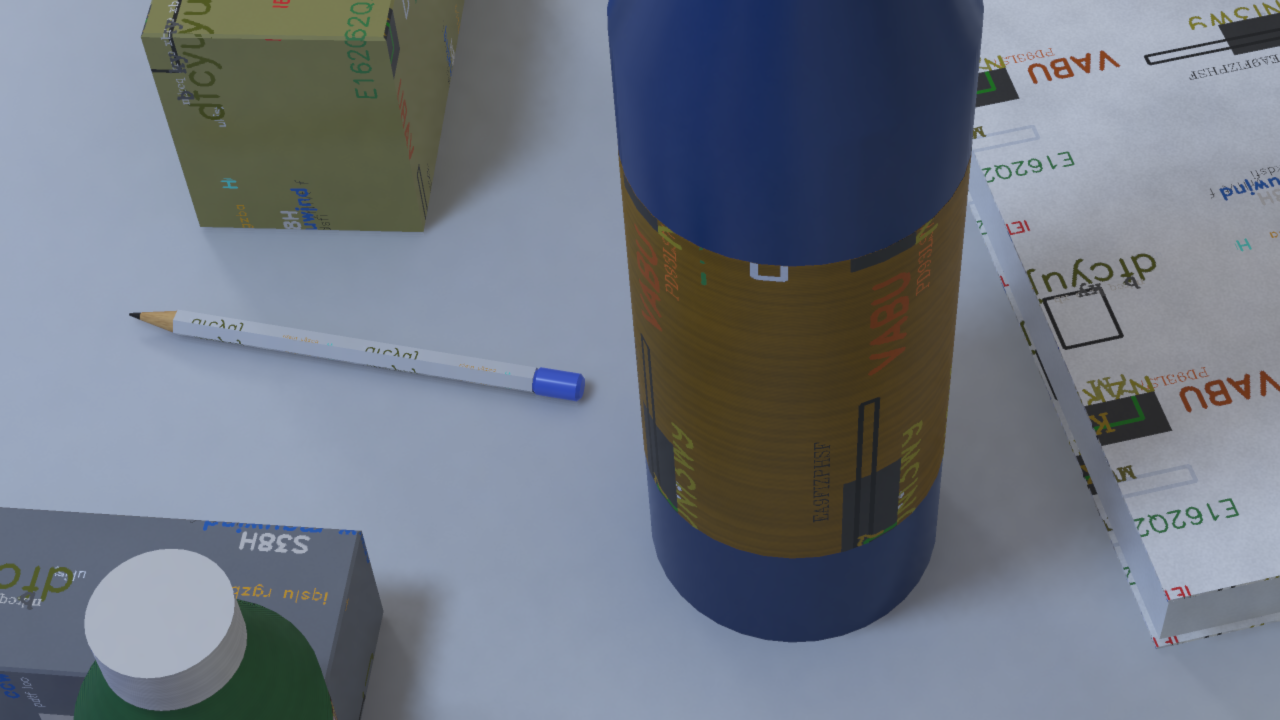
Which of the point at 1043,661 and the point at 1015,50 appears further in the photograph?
the point at 1015,50

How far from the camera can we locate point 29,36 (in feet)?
2.41

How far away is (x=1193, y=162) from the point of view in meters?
0.64

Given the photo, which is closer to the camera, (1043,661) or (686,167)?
(686,167)

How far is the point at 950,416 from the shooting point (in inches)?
24.51

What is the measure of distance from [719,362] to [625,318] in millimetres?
156

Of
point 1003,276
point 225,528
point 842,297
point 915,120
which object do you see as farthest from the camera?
point 1003,276

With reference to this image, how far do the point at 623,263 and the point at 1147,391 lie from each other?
0.518ft

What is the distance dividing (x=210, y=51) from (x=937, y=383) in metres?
0.23

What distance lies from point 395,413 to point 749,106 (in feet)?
0.75

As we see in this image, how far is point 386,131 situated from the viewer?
639mm

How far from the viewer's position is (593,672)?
579 millimetres

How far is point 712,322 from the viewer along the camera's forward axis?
0.48 metres

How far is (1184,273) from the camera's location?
619 millimetres

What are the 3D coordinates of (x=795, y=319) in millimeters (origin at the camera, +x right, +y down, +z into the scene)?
(33, -9, 477)

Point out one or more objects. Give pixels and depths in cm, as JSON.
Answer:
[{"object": "pencil", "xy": [370, 353], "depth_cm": 63.8}]

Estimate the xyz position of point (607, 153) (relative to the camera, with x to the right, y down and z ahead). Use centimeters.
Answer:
(-1.0, -6.3, 68.9)

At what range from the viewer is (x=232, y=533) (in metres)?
0.56
